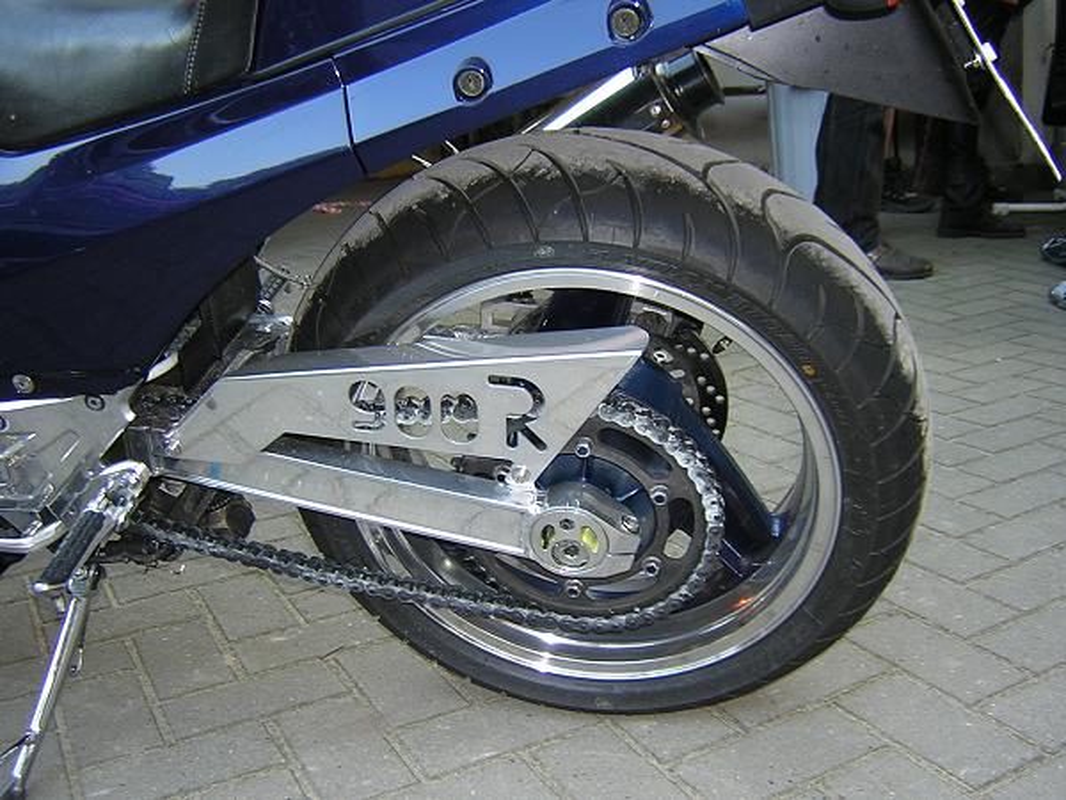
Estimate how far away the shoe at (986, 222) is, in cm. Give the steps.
Edge pixels: (937, 225), (1023, 226)
Actual size parallel to the image plane ~ 30.7 cm
Size in pixels = sqrt((1023 - 937)**2 + (226 - 225)**2) = 86 px
Focal length ~ 1110 px
Depth = focal length * actual size / size in pixels = 1110 * 30.7 / 86 = 396.2 cm
